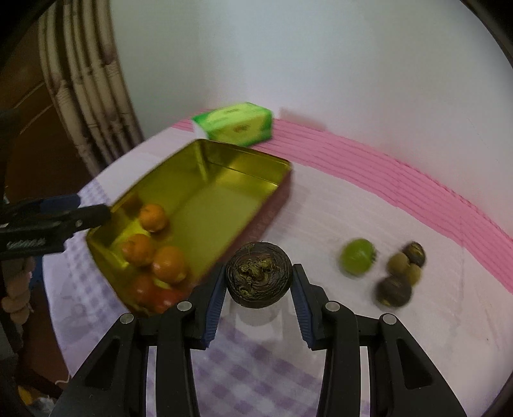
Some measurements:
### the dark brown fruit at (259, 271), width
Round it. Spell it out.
Four centimetres.

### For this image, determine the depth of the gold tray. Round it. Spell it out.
Twenty-seven centimetres.

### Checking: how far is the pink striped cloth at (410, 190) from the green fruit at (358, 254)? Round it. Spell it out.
Twenty centimetres.

